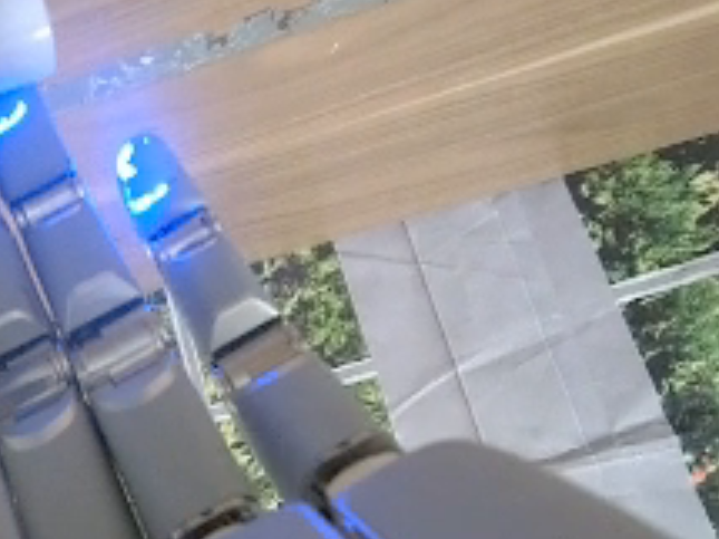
How much is the distance from the point at <8, 215> to the point at <178, 473>? Use m. Return JSON.
Answer:
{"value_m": 0.054}
how far away is the point at <546, 35> from the camera in this shot
Use m. Return JSON.
Answer:
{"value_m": 0.381}
So which is further, the point at <8, 215> or the point at <302, 256>? Return JSON.
Answer:
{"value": "point at <302, 256>"}
how far apart the point at <302, 256> and the point at <546, 35>
Use m. Return JSON.
Answer:
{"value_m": 0.216}
As seen in the photo, which lies farther from the camera: the point at <178, 473> or the point at <540, 115>? Return JSON.
Answer:
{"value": "point at <540, 115>"}
Give the depth of the point at <28, 108> relative to the camera. Use m. Return JSON.
Answer:
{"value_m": 0.136}
Depth reading at the point at <138, 423>? Use m. Return JSON.
Answer:
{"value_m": 0.112}
